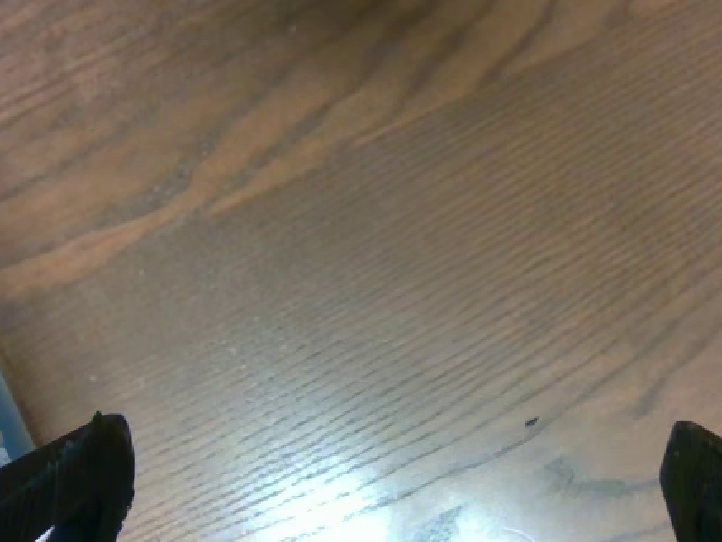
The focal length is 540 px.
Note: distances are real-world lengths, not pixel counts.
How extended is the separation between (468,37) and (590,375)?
0.565ft

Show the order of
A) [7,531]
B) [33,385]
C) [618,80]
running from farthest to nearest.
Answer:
[33,385]
[618,80]
[7,531]

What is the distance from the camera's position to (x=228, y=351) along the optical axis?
26.0cm

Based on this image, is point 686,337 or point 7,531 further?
point 686,337

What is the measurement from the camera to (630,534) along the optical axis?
26.2 cm

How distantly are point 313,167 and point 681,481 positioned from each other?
199 mm

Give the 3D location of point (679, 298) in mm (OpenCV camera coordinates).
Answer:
(156, 13, 251)

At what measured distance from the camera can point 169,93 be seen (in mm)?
250

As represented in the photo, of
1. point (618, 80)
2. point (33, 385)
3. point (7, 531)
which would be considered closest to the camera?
point (7, 531)

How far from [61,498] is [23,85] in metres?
0.235

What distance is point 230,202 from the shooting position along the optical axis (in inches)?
9.98

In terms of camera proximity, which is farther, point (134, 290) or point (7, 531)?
point (134, 290)

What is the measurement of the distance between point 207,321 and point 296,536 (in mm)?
115

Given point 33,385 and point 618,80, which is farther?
point 33,385

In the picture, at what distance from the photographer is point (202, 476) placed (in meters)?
0.266

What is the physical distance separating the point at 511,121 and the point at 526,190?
3.3 cm

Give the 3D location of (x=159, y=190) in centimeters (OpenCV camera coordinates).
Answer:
(-9.3, -3.7, 25.4)

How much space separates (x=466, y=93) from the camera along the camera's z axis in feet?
0.807

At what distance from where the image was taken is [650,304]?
9.92 inches

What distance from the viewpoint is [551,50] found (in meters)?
0.243

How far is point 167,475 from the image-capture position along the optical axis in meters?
0.266

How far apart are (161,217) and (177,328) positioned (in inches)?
2.07

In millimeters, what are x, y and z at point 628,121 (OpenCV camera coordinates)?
(127, -71, 245)
